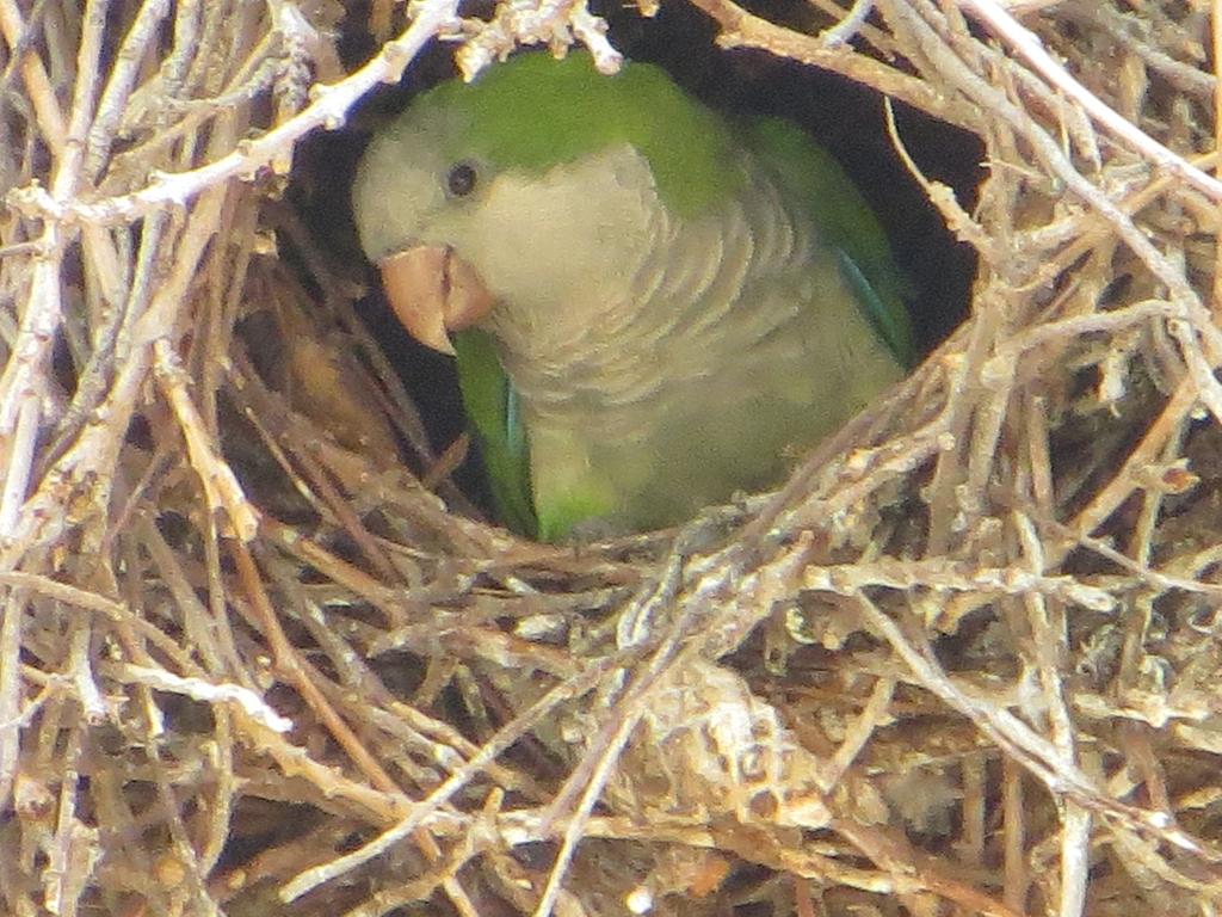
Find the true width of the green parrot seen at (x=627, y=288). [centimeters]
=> roughly 9.3 centimeters
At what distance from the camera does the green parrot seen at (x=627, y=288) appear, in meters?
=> roughly 0.494 meters
